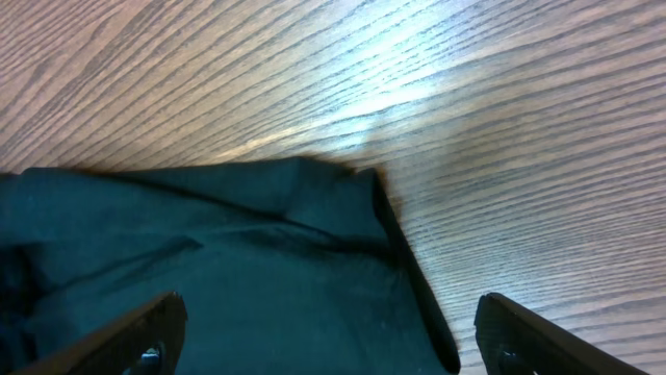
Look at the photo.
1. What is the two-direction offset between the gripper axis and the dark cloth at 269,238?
left: 45 mm / down: 66 mm
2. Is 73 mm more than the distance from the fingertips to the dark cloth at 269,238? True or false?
false
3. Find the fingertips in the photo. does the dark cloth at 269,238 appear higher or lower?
higher
